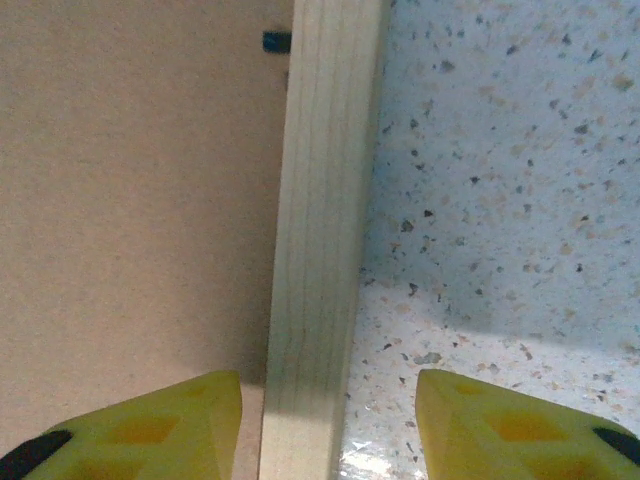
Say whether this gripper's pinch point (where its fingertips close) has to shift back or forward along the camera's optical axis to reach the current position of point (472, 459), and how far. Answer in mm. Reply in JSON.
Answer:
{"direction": "back", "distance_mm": 33}

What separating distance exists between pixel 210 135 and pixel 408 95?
0.185ft

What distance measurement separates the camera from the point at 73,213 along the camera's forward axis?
0.411ft

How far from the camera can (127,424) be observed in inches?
2.76

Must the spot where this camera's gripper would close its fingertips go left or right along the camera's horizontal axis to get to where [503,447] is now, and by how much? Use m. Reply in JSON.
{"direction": "right", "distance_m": 0.026}

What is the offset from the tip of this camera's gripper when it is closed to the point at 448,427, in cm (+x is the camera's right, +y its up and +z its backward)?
(2.2, 0.1, 2.3)

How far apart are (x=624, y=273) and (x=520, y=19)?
6.9 centimetres

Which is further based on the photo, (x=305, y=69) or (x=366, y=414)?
(x=366, y=414)

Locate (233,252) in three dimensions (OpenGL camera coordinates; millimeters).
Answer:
(-26, -3, -117)

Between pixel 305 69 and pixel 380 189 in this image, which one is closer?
pixel 305 69

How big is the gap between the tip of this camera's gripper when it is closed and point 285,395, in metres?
0.013

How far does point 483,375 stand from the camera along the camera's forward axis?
0.359 ft

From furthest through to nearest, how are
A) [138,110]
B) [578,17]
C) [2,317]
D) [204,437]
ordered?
[2,317], [138,110], [578,17], [204,437]

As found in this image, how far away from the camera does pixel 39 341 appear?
136mm

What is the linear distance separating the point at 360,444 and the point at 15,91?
15.4 centimetres

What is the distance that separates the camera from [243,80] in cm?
10.9

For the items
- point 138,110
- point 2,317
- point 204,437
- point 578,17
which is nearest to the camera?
point 204,437

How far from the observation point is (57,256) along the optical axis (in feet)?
0.423

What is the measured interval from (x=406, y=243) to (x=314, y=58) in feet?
0.172

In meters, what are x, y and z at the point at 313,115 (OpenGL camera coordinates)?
(-0.002, 0.029, -0.088)

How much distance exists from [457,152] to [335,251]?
0.138ft

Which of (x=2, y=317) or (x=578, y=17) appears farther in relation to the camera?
(x=2, y=317)

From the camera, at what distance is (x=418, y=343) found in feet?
0.366

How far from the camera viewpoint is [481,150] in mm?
100

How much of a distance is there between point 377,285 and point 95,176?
0.093m

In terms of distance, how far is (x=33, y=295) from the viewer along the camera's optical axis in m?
0.133

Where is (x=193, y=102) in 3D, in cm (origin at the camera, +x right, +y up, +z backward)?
(-3.7, 4.1, -11.2)
